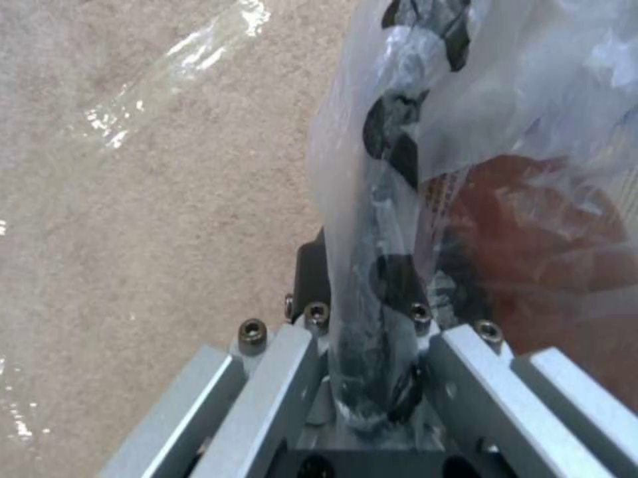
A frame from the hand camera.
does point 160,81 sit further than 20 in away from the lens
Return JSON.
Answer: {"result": false}
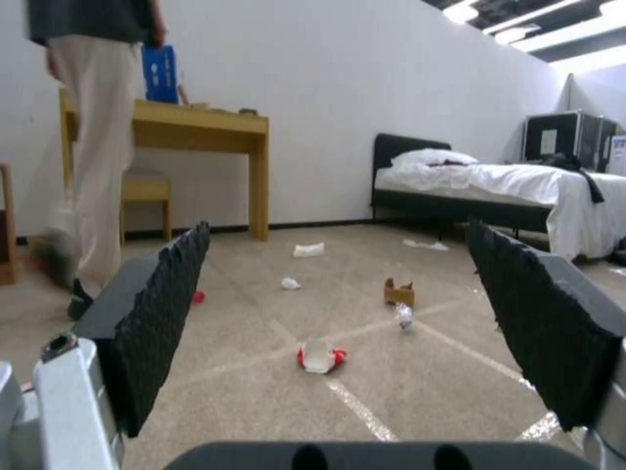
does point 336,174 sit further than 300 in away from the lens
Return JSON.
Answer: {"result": false}
